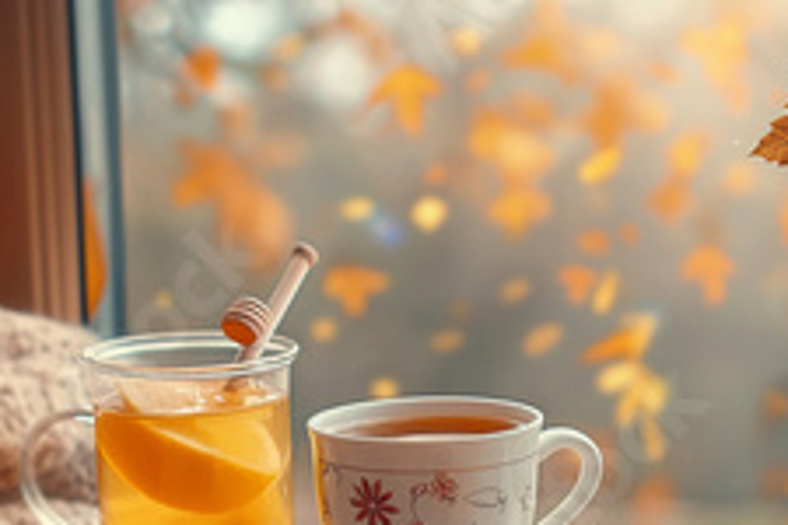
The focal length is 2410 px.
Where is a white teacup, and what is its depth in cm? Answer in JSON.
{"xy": [439, 498], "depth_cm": 97.6}
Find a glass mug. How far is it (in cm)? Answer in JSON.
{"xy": [183, 477], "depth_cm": 101.8}
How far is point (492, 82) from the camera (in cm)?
114.7
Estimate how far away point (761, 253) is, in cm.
111.5
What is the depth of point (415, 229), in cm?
117.3
